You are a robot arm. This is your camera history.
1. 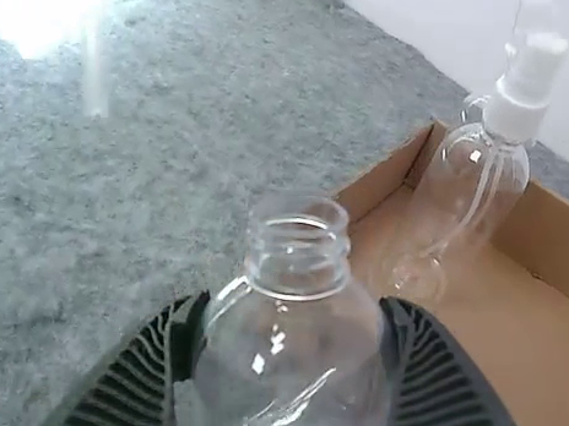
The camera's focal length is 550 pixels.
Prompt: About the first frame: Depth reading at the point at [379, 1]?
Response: 52.0 centimetres

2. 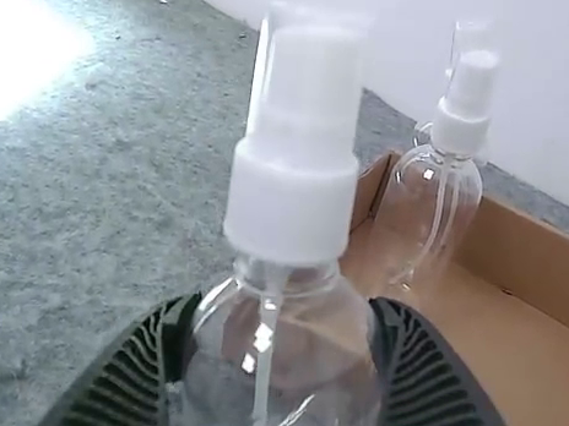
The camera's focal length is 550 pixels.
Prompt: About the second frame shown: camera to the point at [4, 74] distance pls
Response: 42.3 centimetres

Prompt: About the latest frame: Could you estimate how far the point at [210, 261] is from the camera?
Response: 31.0 centimetres

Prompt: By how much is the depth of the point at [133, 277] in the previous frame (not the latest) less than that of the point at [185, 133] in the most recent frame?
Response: 14.3 centimetres

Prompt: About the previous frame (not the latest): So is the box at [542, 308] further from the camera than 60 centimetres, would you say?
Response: nope

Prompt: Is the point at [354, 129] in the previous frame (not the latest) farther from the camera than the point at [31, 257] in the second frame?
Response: yep

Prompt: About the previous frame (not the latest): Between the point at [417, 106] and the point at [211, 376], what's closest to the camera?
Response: the point at [211, 376]

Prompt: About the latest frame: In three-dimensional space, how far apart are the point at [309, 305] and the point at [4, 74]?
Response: 40.4 centimetres

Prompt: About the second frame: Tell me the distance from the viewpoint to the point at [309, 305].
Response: 10.3 centimetres

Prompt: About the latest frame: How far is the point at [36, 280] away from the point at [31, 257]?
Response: 1.7 centimetres

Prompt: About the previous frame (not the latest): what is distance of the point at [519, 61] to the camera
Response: 20.7 centimetres

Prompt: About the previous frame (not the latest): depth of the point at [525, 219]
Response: 32.0 centimetres

